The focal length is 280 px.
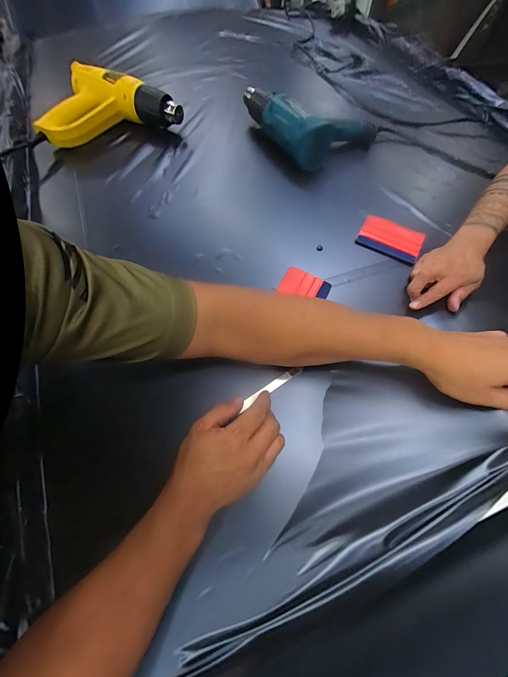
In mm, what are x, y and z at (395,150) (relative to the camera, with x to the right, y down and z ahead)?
(313, -417, 613)

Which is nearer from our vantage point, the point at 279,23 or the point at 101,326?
the point at 101,326

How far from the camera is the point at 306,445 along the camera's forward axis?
1.074 ft

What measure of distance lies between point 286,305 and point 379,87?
0.881 m

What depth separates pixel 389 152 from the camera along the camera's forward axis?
0.604 meters

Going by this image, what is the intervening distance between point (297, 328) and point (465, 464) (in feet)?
0.747

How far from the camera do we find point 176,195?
0.573 metres

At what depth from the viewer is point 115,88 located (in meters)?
0.581

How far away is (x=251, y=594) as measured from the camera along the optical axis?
27.3cm

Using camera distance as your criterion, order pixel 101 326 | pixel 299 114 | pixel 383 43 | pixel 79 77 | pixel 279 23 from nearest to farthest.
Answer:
pixel 101 326 → pixel 299 114 → pixel 79 77 → pixel 383 43 → pixel 279 23

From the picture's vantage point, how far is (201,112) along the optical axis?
0.679m

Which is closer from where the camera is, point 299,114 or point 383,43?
point 299,114

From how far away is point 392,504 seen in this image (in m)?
0.295

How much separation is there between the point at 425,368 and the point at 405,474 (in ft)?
0.385

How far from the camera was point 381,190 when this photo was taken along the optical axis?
517 millimetres

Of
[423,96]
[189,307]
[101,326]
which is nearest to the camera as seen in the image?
[101,326]

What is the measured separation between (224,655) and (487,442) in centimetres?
33.4

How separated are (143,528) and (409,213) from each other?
0.588 meters

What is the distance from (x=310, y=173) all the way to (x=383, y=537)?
58.6 cm

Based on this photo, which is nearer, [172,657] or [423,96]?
[172,657]

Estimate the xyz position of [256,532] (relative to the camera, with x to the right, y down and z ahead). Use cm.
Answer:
(0.3, 20.6, 29.3)

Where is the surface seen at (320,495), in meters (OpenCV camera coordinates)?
(0.073, 0.173, 0.305)

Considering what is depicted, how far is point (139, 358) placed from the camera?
0.287 m
